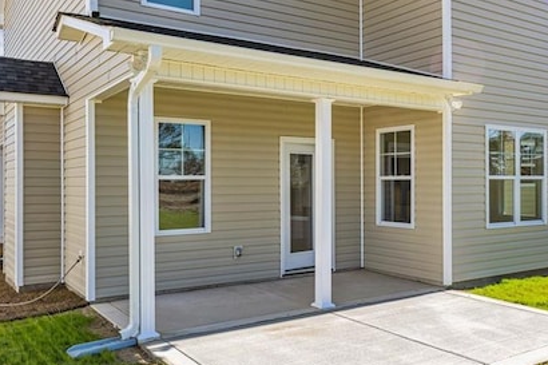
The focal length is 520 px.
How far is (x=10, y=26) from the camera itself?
1309cm

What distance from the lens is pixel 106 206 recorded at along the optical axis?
719 cm

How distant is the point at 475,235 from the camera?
818cm

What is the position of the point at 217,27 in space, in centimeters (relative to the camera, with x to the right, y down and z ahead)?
(-85, -234, 790)

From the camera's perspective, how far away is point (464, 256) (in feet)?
26.2

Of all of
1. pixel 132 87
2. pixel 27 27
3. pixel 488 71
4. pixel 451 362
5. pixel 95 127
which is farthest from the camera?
pixel 27 27

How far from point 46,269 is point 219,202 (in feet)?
9.72

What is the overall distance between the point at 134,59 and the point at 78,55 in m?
2.76

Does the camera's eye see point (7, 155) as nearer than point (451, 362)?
No

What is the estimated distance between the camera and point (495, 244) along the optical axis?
27.7 ft

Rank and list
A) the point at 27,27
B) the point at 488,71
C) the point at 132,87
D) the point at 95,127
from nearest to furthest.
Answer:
the point at 132,87
the point at 95,127
the point at 488,71
the point at 27,27

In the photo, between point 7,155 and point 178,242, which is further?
point 7,155

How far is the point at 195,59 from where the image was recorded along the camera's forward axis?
5521mm

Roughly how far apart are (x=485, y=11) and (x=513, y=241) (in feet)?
12.8

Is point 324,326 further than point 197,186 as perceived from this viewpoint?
No

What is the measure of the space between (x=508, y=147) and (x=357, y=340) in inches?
206

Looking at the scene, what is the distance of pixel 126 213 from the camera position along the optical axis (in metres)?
7.35

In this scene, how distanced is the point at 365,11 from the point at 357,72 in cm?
333

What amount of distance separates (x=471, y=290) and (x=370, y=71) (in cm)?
363

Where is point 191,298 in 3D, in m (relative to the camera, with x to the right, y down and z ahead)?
(-1.13, 1.61, 7.13)

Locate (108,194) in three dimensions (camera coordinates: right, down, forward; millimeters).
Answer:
(-2268, 170, 7204)

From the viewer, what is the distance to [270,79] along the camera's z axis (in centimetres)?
621

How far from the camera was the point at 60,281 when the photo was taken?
8.29 meters
